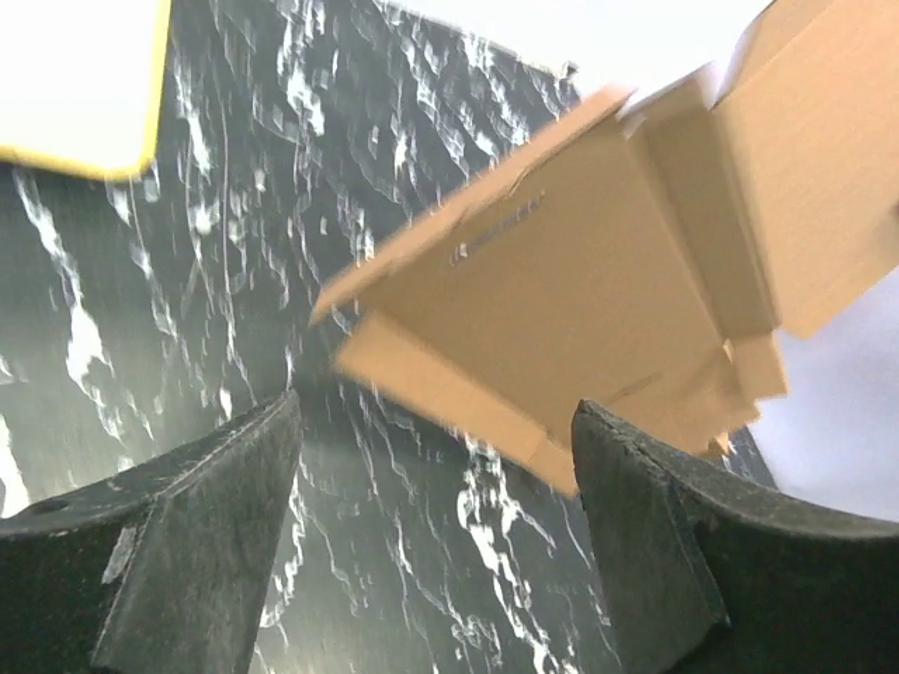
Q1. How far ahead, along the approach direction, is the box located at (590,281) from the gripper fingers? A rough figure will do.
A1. About 11 centimetres

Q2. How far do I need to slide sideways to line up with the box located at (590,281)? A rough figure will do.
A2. Right by 7 centimetres

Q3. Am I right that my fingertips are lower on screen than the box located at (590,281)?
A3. Yes

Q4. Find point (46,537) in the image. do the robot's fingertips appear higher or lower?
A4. Higher

